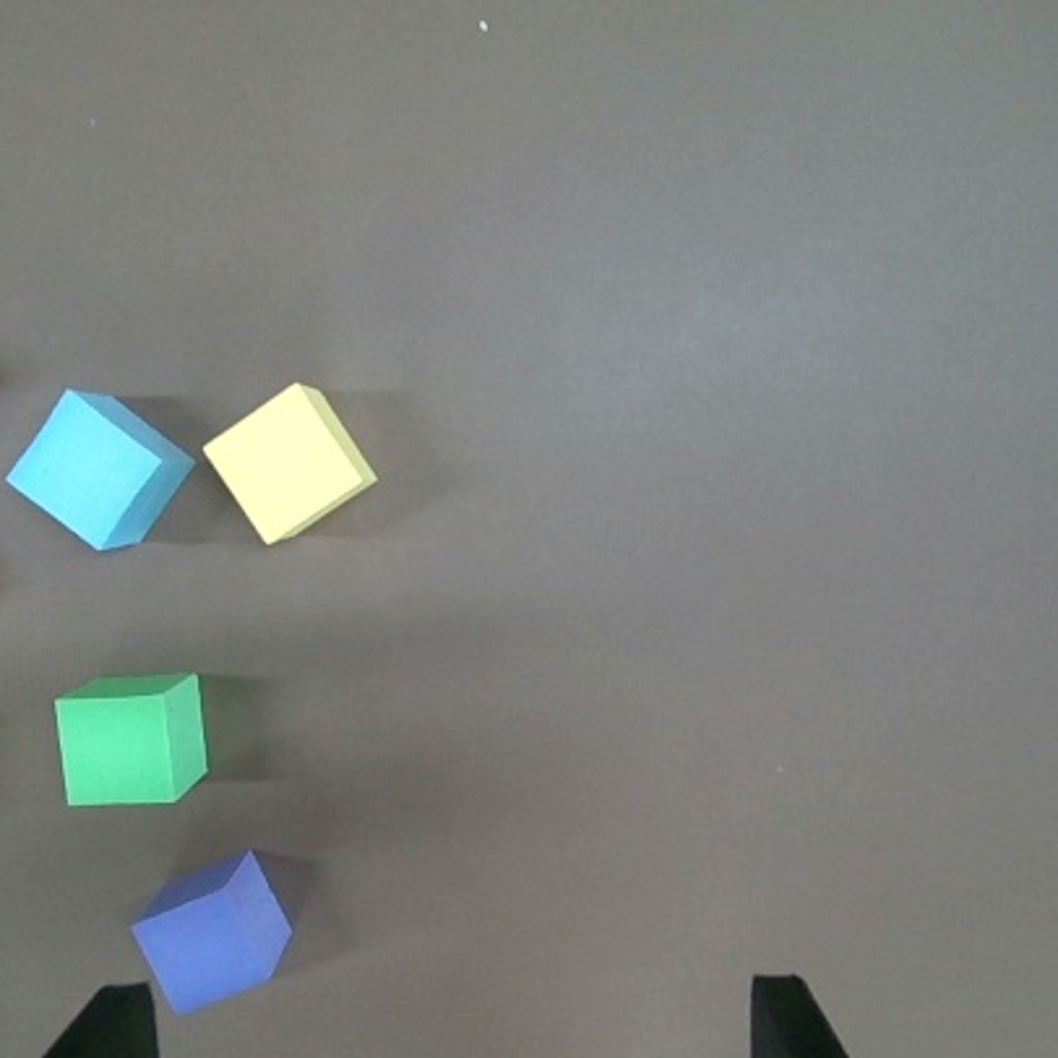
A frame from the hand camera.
Would the test x < width / 2 evaluate to true for the purple block located at (212, 931)?

Yes

Suppose a robot drags the green cube located at (134, 741) a little to the left. Relative to the image, is that away from the centre or toward the centre?

Away from the centre

